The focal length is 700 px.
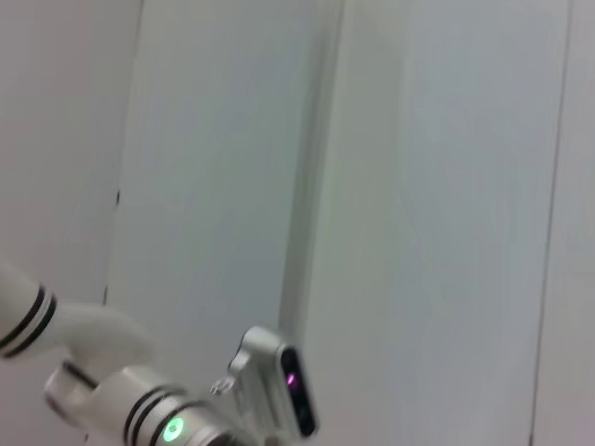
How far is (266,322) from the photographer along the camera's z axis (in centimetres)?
164.5

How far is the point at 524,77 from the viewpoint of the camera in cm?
82.3

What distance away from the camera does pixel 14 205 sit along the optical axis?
159.5 centimetres

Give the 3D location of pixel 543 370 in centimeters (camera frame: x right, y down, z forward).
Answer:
(25.3, 15.2, 71.7)

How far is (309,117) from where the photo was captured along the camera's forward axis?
1686 millimetres

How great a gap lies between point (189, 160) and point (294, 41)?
0.378 m

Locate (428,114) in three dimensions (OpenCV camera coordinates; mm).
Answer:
(201, -166, 1067)

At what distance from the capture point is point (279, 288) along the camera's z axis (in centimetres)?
165.2

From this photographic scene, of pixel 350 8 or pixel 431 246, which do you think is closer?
pixel 431 246

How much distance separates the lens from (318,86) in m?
1.685

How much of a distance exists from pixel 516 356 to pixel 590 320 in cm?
12.4

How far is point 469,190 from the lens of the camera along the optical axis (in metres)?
0.915

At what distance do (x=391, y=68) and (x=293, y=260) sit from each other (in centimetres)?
58.6

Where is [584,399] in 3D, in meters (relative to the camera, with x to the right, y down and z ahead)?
(0.270, 0.166, 0.656)

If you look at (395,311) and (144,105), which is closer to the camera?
(395,311)

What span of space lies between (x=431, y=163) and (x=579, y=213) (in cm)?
35.7

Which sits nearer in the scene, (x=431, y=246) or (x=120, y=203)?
(x=431, y=246)

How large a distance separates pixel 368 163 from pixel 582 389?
71.3 centimetres

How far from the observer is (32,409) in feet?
5.203

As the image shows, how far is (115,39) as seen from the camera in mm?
1648

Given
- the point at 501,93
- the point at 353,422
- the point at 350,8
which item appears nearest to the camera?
the point at 501,93

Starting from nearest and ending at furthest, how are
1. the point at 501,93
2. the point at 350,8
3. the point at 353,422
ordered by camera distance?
the point at 501,93 → the point at 353,422 → the point at 350,8

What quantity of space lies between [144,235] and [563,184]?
1.104 meters
